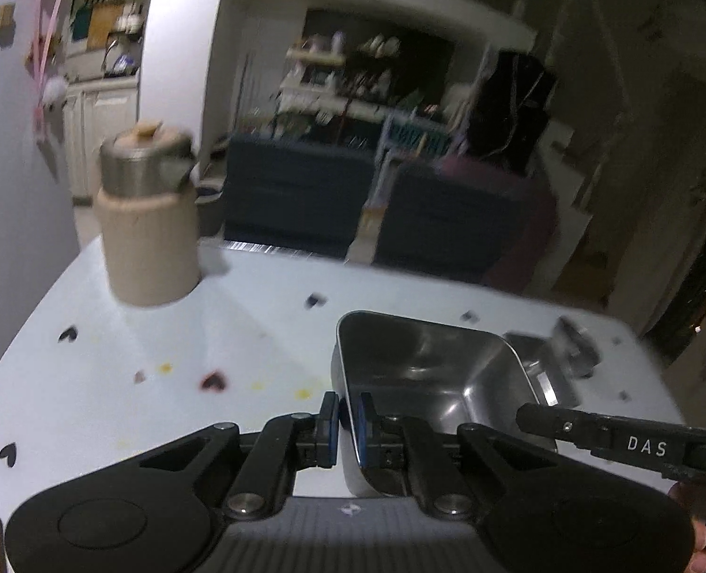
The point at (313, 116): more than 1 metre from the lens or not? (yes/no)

yes

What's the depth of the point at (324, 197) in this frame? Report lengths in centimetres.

approximately 88.4 centimetres

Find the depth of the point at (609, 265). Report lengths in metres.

approximately 2.519 metres

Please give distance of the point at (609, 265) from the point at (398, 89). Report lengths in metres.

approximately 2.298 metres

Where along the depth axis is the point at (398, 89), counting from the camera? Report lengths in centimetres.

approximately 193.9 centimetres

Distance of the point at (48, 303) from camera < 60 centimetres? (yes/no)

yes

